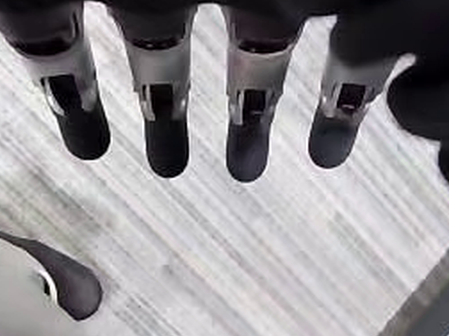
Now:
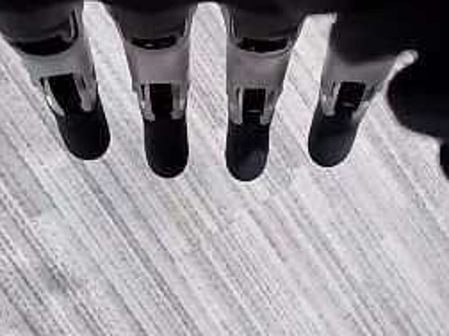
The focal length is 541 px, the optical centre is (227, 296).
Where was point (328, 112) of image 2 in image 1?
on the gripper
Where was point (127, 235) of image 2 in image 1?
hidden
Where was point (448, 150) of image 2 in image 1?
on the gripper
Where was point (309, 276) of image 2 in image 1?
hidden
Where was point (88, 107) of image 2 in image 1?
on the gripper
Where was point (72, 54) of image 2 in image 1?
on the gripper
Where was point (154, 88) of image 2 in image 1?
on the gripper
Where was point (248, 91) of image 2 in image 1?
on the gripper
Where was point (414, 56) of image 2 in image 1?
on the gripper
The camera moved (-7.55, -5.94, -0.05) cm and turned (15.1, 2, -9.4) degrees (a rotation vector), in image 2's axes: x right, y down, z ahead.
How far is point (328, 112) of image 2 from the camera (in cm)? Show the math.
Match in image 1: it moves with the camera, so can't triangulate
Depth by eye ≈ 14.8 cm
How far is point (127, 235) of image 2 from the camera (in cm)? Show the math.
Match in image 1: hidden, so can't triangulate
Depth by eye ≈ 60.9 cm
